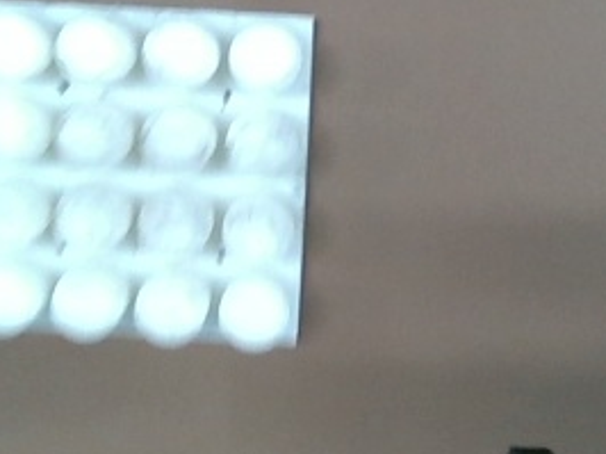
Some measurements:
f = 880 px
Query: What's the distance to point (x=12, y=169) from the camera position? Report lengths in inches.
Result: approximately 13.6 inches
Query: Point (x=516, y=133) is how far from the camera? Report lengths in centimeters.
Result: approximately 34.2 centimeters
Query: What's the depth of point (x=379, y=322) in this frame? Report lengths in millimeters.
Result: approximately 358 millimeters
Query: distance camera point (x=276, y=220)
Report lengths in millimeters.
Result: approximately 335 millimeters
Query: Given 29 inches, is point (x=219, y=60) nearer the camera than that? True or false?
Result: true
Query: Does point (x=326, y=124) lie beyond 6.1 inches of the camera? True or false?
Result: true
